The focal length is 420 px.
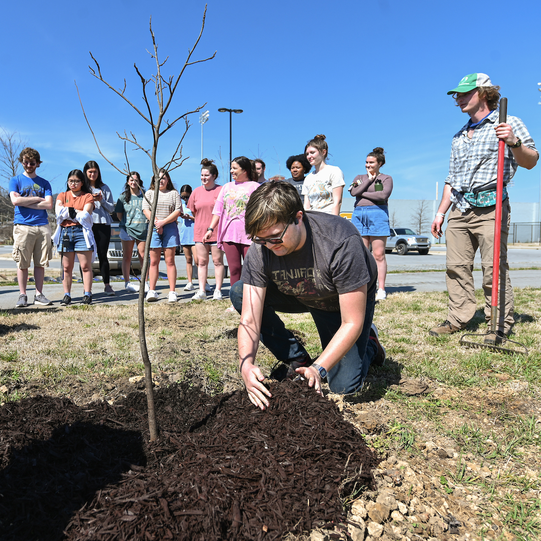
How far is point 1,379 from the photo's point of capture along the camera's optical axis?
9.56ft

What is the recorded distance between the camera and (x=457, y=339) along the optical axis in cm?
396

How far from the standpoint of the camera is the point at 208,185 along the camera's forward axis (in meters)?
6.23

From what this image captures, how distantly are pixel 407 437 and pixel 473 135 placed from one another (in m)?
2.97

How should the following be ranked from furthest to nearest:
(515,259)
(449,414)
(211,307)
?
(515,259) > (211,307) > (449,414)

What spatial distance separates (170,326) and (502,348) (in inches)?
125

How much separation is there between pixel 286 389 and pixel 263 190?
1.05m

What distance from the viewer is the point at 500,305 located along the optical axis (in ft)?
12.7

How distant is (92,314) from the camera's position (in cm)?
497

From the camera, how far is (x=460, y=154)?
13.0ft

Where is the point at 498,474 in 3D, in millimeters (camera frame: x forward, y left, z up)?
(1951, -1069, -955)

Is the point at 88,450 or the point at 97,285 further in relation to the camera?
the point at 97,285

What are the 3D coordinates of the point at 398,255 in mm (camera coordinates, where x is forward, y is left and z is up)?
(23953, -7358, 844)

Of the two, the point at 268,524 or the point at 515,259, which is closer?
the point at 268,524

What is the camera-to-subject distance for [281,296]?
2891 millimetres

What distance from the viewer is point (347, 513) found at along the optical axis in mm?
1662

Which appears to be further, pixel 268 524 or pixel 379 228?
pixel 379 228

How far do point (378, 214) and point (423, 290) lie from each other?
7.56ft

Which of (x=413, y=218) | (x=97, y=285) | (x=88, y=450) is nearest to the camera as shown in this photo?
(x=88, y=450)

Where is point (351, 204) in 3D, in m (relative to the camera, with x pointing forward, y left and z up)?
(47.34, -9.26, 7.46)

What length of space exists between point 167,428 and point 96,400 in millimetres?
708

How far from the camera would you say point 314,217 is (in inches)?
96.8

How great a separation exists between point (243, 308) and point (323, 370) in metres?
0.57
